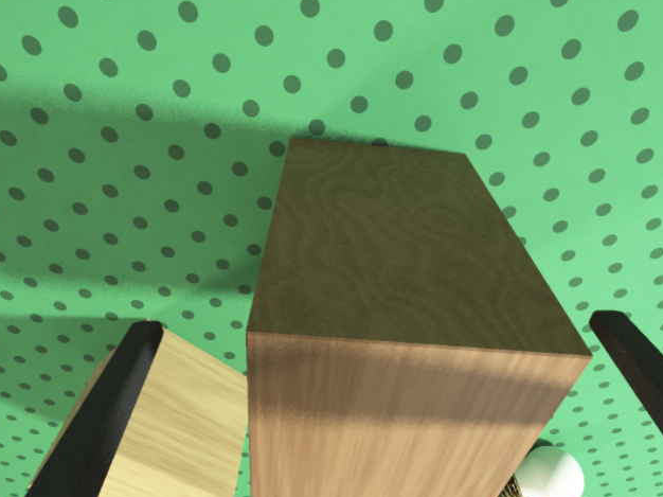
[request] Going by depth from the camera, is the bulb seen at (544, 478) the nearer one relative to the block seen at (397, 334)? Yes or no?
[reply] No.
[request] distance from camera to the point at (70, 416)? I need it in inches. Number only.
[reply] 7.1
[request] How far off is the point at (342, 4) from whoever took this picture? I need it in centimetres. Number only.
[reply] 11.8
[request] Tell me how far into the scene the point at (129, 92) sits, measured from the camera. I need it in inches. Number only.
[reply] 5.2
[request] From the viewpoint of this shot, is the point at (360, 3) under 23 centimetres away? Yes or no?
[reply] Yes.
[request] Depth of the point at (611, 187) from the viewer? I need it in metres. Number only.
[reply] 0.150
